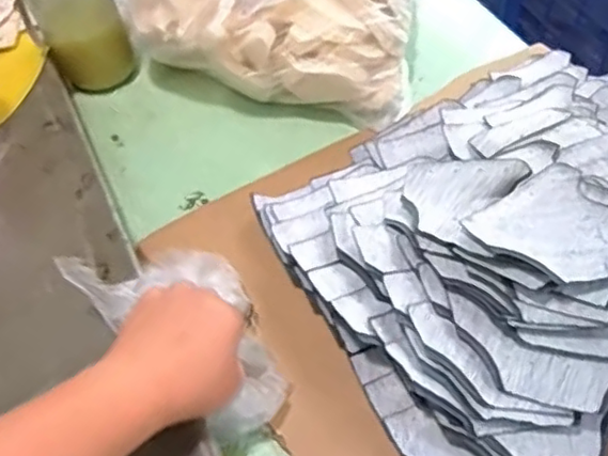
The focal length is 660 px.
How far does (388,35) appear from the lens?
0.667 m

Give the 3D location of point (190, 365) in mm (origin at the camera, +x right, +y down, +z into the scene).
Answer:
(-70, 87, 431)

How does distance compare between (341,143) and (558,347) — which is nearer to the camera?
(558,347)

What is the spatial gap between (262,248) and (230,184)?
0.086 meters

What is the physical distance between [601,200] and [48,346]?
438 mm

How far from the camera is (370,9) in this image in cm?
66.6

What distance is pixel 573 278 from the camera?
17.87 inches

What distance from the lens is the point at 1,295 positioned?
56.0 centimetres

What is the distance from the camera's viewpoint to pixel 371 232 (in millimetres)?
545

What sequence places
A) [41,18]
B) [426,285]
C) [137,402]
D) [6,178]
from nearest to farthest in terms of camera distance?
[137,402] < [426,285] < [6,178] < [41,18]

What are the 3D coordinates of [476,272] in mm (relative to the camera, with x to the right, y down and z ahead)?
(130, 34, 488)

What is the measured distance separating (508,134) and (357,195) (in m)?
0.149

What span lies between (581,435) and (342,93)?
0.386 m

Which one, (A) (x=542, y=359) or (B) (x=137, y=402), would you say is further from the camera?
(A) (x=542, y=359)

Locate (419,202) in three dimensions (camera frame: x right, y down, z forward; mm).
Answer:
(96, -21, 539)

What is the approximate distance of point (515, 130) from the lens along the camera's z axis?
58.6 cm

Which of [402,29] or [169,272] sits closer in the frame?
[169,272]

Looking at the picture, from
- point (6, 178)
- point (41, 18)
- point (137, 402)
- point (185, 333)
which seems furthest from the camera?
point (41, 18)

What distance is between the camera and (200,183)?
67.0 centimetres

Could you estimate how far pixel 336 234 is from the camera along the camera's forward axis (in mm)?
552

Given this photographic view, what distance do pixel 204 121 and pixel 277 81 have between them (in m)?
0.101

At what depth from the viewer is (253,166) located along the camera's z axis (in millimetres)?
676

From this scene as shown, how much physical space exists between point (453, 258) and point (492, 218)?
4.2 centimetres
